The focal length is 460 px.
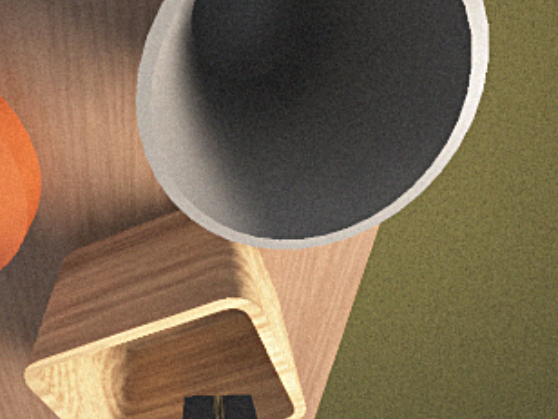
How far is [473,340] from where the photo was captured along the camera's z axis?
1.542m

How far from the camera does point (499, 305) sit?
1.477 meters

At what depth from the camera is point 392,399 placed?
1.648 meters

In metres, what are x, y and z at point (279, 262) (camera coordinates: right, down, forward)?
(-0.001, 0.030, 0.260)

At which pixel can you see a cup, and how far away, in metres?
(312, 71), 0.178 metres

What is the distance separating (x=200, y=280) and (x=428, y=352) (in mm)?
1511

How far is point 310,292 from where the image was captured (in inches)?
10.85

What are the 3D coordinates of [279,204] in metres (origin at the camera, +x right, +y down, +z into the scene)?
(-0.001, -0.001, 0.130)

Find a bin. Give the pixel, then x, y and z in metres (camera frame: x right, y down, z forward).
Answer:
(167, 363), at (-0.065, 0.091, 0.256)

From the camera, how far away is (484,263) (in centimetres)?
138.0

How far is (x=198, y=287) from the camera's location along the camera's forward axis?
0.576 feet

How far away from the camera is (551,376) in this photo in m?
1.698

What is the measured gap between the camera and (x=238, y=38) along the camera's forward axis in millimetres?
193
